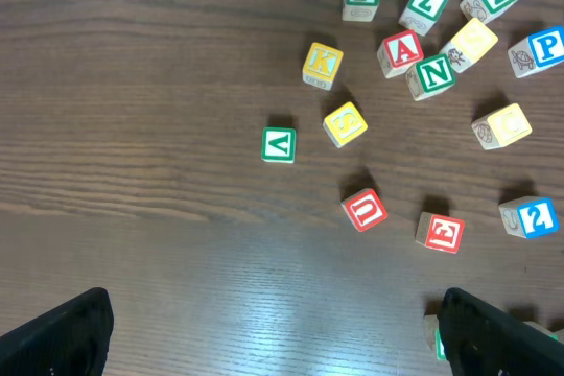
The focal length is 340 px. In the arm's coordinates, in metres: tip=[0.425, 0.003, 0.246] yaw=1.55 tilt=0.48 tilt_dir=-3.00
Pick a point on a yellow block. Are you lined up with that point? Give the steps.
Yellow block: pixel (474, 40)
Spot straight below the gripper: (290, 226)
Error right in the image ≈ 0.163 m
Error up in the image ≈ 0.173 m
Image right, in the arm's axes = (cos(yaw), sin(yaw)) = (cos(1.55), sin(1.55)) = (0.021, 1.000)
Image up, in the arm's axes = (-sin(yaw), cos(yaw)) = (-1.000, 0.021)
Move = error right × image right + error up × image up = 0.163 × (0.021, 1.000) + 0.173 × (-1.000, 0.021) = (-0.170, 0.167) m
Target = tip + move = (0.425, 0.003) + (-0.170, 0.167) = (0.255, 0.170) m
Length of the move = √((-0.170)² + 0.167²) = 0.238 m
Lined up (within 0.02 m)? 0.238 ≥ 0.02, so no
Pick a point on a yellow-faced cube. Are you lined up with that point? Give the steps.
Yellow-faced cube: pixel (345, 124)
Spot straight below the gripper: (290, 226)
Error right in the image ≈ 0.050 m
Error up in the image ≈ 0.098 m
Image right, in the arm's axes = (cos(yaw), sin(yaw)) = (cos(1.55), sin(1.55)) = (0.021, 1.000)
Image up, in the arm's axes = (-sin(yaw), cos(yaw)) = (-1.000, 0.021)
Move = error right × image right + error up × image up = 0.050 × (0.021, 1.000) + 0.098 × (-1.000, 0.021) = (-0.097, 0.052) m
Target = tip + move = (0.425, 0.003) + (-0.097, 0.052) = (0.328, 0.055) m
Length of the move = √((-0.097)² + 0.052²) = 0.110 m
Lined up (within 0.02 m)? 0.110 ≥ 0.02, so no
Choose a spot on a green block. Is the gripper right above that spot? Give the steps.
Green block: pixel (280, 139)
Spot straight below the gripper: (290, 226)
Error right in the image ≈ -0.010 m
Error up in the image ≈ 0.085 m
Image right, in the arm's axes = (cos(yaw), sin(yaw)) = (cos(1.55), sin(1.55)) = (0.021, 1.000)
Image up, in the arm's axes = (-sin(yaw), cos(yaw)) = (-1.000, 0.021)
Move = error right × image right + error up × image up = -0.010 × (0.021, 1.000) + 0.085 × (-1.000, 0.021) = (-0.085, -0.008) m
Target = tip + move = (0.425, 0.003) + (-0.085, -0.008) = (0.340, -0.005) m
Length of the move = √((-0.085)² + (-0.008)²) = 0.085 m
Lined up (within 0.02 m)? 0.085 ≥ 0.02, so no
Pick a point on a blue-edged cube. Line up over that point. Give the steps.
Blue-edged cube: pixel (527, 213)
Spot straight below the gripper: (290, 226)
Error right in the image ≈ 0.211 m
Error up in the image ≈ 0.019 m
Image right, in the arm's axes = (cos(yaw), sin(yaw)) = (cos(1.55), sin(1.55)) = (0.021, 1.000)
Image up, in the arm's axes = (-sin(yaw), cos(yaw)) = (-1.000, 0.021)
Move = error right × image right + error up × image up = 0.211 × (0.021, 1.000) + 0.019 × (-1.000, 0.021) = (-0.015, 0.211) m
Target = tip + move = (0.425, 0.003) + (-0.015, 0.211) = (0.410, 0.214) m
Length of the move = √((-0.015)² + 0.211²) = 0.212 m
Lined up to begin with (within 0.02 m)? 0.212 ≥ 0.02, so no
